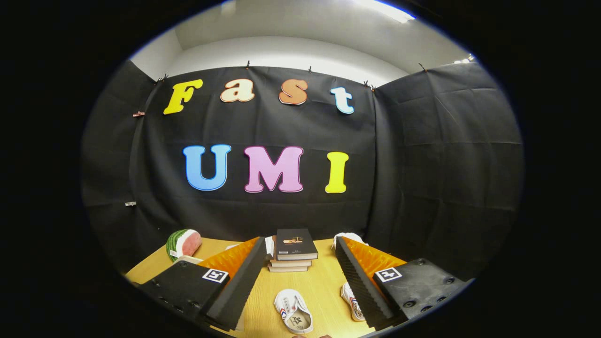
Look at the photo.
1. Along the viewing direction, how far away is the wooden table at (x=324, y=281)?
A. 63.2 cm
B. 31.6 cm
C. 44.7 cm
C
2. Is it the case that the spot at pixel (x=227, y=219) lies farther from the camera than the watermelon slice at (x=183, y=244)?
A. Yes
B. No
A
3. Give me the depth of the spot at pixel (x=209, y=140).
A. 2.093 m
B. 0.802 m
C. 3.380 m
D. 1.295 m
B
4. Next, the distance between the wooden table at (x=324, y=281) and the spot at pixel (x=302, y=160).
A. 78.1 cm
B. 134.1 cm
A
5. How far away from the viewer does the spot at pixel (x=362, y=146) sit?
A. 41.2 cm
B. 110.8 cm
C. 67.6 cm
B
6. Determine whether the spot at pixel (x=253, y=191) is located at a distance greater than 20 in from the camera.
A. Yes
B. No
A
